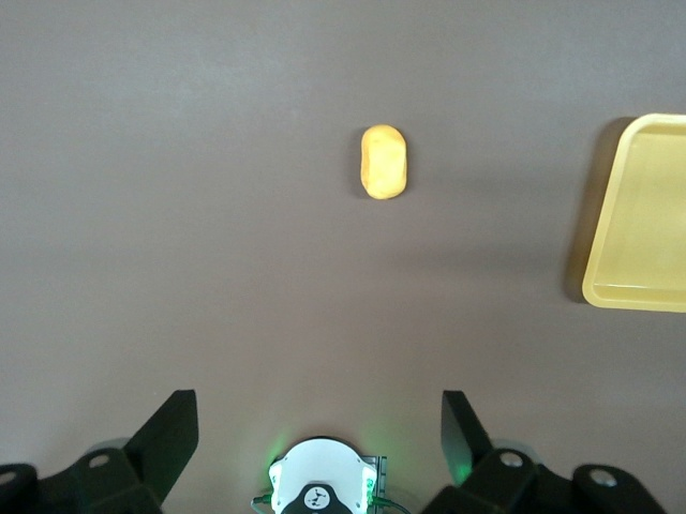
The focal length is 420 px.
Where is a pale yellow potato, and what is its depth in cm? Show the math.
Pixel: (384, 149)
Endpoints: (383, 125), (383, 198)
Size in pixels = 198 - 125 = 73 px
Real size ≈ 9.0 cm
Distance = focal length × real size / size in pixels = 420 × 9.0 / 73 = 51.8 cm
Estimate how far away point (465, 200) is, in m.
0.569
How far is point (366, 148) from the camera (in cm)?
52.6
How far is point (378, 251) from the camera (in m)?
0.597
